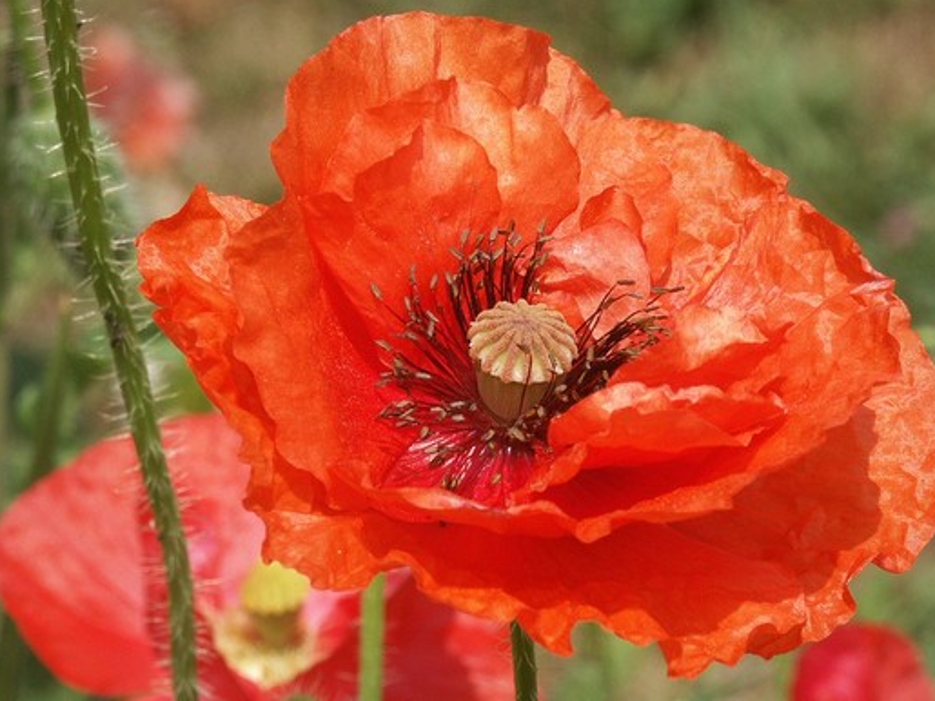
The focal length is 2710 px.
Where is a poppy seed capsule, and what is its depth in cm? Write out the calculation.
Location: (520, 355)
Edges: (496, 414), (538, 304)
Span in pixels = √((538 - 496)² + (414 - 304)²) = 118 px
Real span ≈ 1.1 cm
Distance = focal length × real span / span in pixels = 2710 × 1.1 / 118 = 25.3 cm
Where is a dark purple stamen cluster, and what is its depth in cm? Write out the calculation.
Location: (452, 364)
Edges: (398, 425), (627, 280)
Span in pixels = √((627 - 398)² + (425 - 280)²) = 271 px
Real span ≈ 2.6 cm
Distance = focal length × real span / span in pixels = 2710 × 2.6 / 271 = 26.0 cm
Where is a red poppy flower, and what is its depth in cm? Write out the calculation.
Location: (554, 356)
Edges: (195, 193), (930, 531)
Span in pixels = √((930 - 195)² + (531 - 193)²) = 809 px
Real span ≈ 7.0 cm
Distance = focal length × real span / span in pixels = 2710 × 7.0 / 809 = 23.4 cm
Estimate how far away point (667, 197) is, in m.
0.246
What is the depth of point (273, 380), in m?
0.226
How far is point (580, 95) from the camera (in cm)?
24.8
